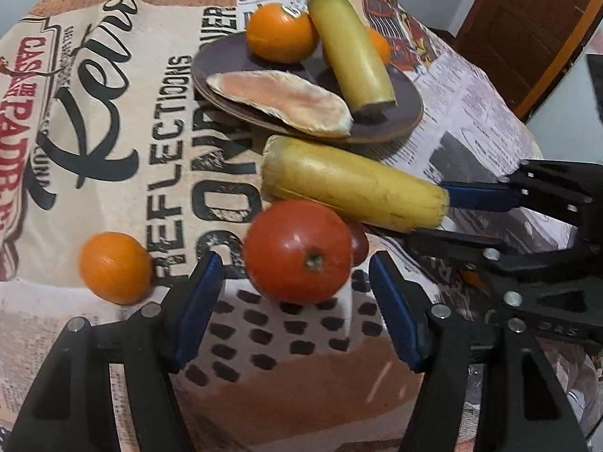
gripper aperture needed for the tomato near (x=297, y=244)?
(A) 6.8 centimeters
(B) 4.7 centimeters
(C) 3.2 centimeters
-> B
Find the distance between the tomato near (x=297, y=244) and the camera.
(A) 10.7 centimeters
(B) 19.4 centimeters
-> A
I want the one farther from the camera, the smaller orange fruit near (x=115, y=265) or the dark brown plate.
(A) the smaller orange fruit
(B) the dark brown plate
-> B
